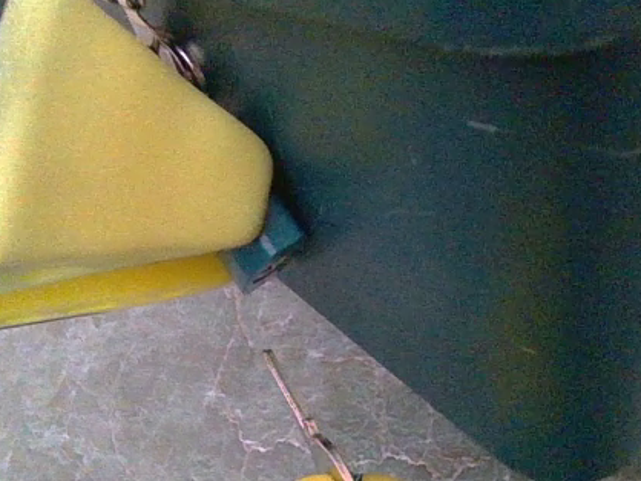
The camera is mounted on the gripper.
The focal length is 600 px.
[INFO] point (103, 115) range from camera: 7.2 cm
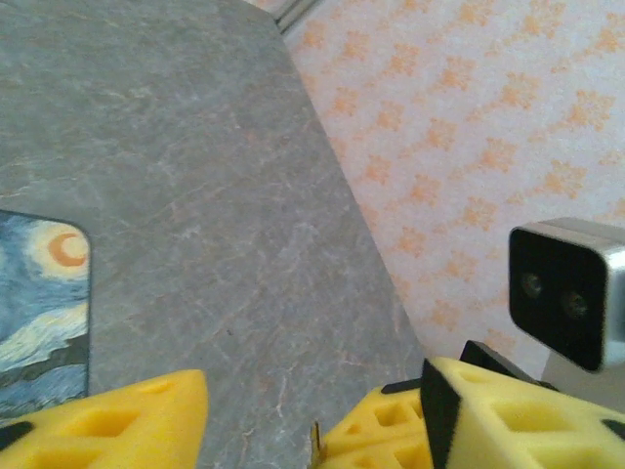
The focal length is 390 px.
[INFO] point (119, 59) range from camera: 38.7 cm
